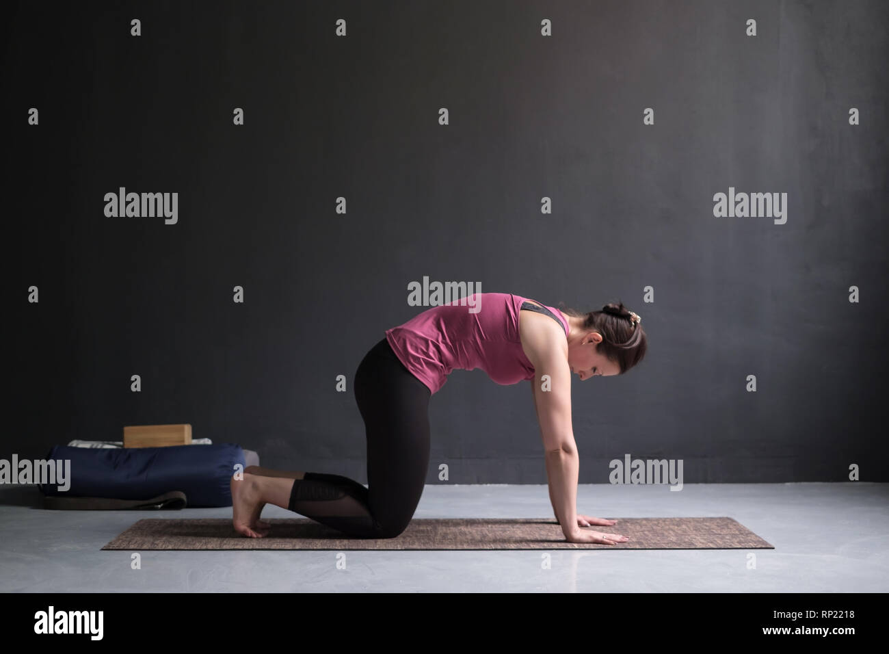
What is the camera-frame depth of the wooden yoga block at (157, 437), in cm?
389.6
